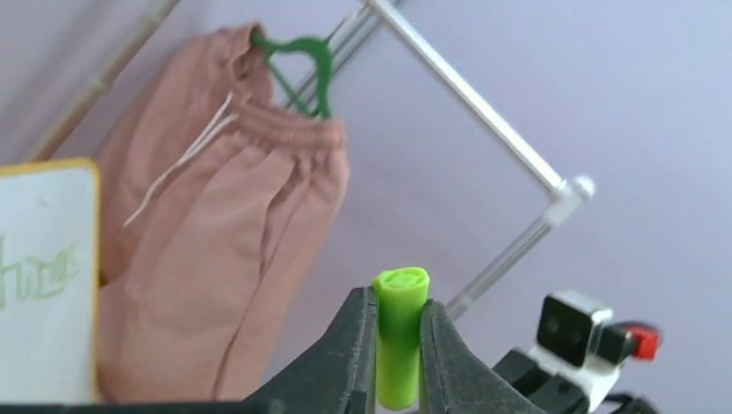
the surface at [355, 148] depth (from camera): 98.4 centimetres
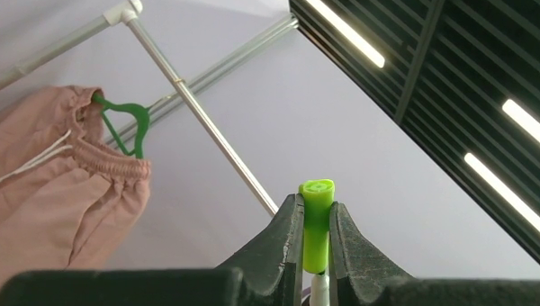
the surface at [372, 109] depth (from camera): 98.7 centimetres
